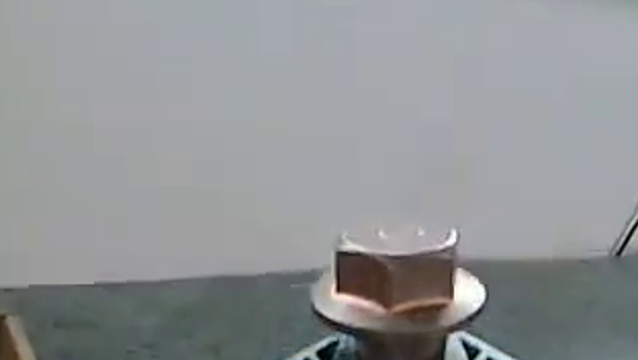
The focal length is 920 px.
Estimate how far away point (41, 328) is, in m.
0.456
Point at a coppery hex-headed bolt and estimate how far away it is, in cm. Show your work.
Position in the image: (401, 271)
Opposite edges: (334, 271), (454, 271)
Span in the image = 454 − 334 = 120 px
Physical span ≈ 1.6 cm
Depth = focal length × physical span ÷ span in the image = 920 × 1.6 ÷ 120 = 12.3 cm
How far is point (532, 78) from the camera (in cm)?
60.4
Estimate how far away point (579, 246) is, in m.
0.729
